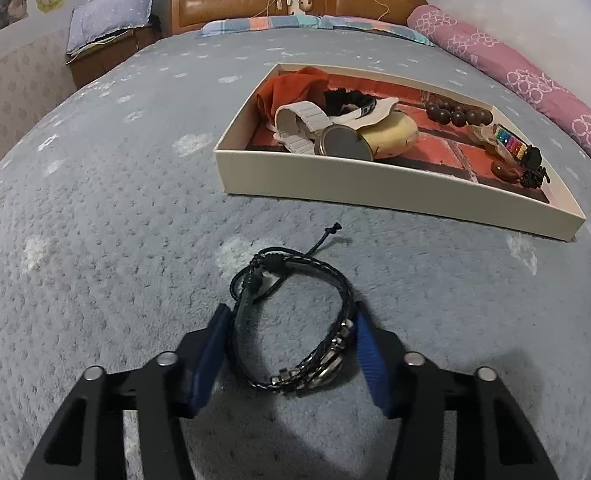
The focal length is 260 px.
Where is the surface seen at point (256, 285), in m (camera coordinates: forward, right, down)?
(0.125, -0.019, 0.022)

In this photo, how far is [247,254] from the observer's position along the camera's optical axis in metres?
0.141

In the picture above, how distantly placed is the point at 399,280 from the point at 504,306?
7.5 cm

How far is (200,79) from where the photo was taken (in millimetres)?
368

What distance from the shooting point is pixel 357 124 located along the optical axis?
0.563ft

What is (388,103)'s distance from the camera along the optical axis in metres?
0.168

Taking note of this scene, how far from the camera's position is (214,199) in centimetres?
16.8

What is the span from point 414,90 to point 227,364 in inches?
14.76

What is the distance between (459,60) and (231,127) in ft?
4.281

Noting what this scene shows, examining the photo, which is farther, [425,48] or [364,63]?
[425,48]

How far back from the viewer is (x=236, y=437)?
3.23 inches

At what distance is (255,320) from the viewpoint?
0.384 feet

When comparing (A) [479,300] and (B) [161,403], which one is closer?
(B) [161,403]

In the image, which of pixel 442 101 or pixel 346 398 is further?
pixel 442 101

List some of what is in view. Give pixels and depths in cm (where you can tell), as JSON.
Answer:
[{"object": "tray", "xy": [395, 186], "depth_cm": 14.8}, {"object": "black bracelet", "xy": [289, 313]}, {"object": "grey bed", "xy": [98, 237], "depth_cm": 14.4}]

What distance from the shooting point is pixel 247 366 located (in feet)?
0.334

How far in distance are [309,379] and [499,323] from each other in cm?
11.4

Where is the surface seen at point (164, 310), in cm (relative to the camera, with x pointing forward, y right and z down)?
(11.7, -6.6, 3.5)
